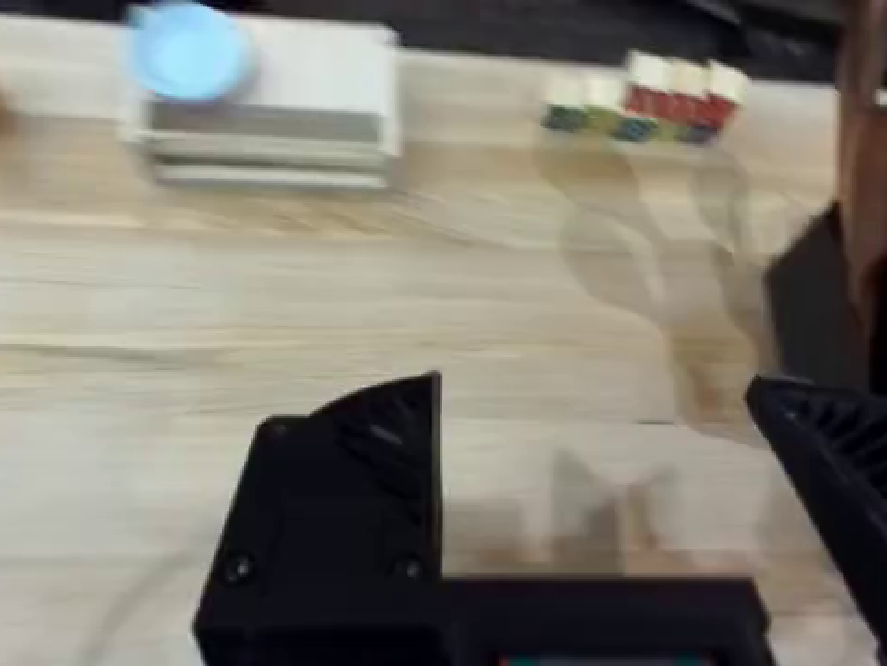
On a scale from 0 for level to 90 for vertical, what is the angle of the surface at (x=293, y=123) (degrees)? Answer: 50 deg
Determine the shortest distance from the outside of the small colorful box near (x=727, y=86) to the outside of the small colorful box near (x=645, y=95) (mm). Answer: 30 millimeters
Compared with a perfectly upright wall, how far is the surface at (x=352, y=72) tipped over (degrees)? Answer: 89 deg
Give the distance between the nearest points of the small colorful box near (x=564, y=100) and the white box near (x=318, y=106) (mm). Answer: 121 millimeters
